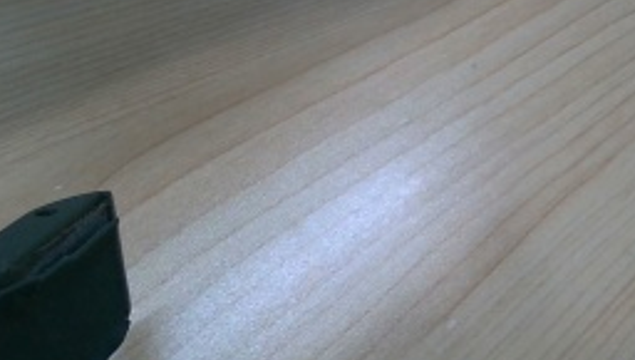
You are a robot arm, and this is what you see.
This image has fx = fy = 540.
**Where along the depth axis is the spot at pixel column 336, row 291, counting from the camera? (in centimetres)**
12.2

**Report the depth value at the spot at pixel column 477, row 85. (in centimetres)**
16.5

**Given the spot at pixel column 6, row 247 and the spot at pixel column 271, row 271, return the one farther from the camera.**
spot at pixel column 271, row 271

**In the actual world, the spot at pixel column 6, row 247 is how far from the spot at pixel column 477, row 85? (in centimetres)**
13.5

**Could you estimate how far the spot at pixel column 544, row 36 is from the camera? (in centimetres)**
18.3

